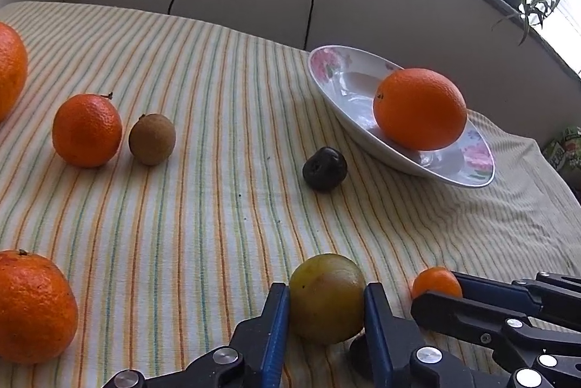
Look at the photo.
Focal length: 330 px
- the green-yellow round fruit - width (millimeters): 26
- the green-yellow round fruit observed depth (millimeters): 113
- camera depth of the tangerine (millimeters): 118
